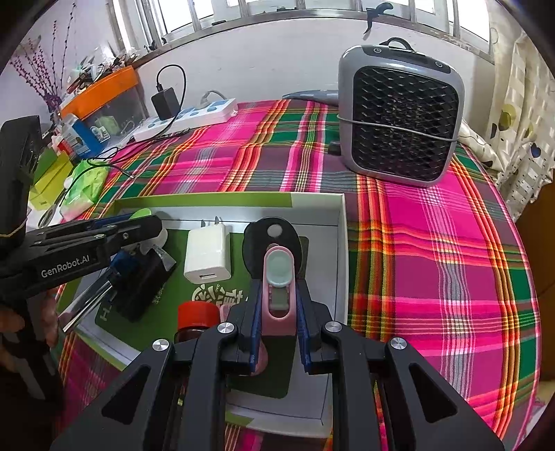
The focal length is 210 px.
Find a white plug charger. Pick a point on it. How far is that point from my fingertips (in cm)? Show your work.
Where the fingertips would meet: at (277, 291), depth ≈ 12.9 cm
White plug charger: at (207, 255), depth ≈ 14.2 cm
Ahead = object depth − fingertip depth = 14.2 − 12.9 = 1.3 cm
Right of the fingertips ≈ -4.8 cm
Down from the fingertips ≈ -2.1 cm
Distance = √(ahead² + right² + down²) = √(1.3² + (-4.8)² + (-2.1)²) = 5.4 cm
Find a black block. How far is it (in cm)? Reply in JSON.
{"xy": [138, 284], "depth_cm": 13.6}
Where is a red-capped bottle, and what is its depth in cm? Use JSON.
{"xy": [197, 314], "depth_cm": 10.9}
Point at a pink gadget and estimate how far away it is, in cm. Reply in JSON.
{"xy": [279, 278], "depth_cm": 11.0}
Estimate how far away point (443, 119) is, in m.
0.114
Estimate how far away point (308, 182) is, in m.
0.206
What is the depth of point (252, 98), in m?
0.497
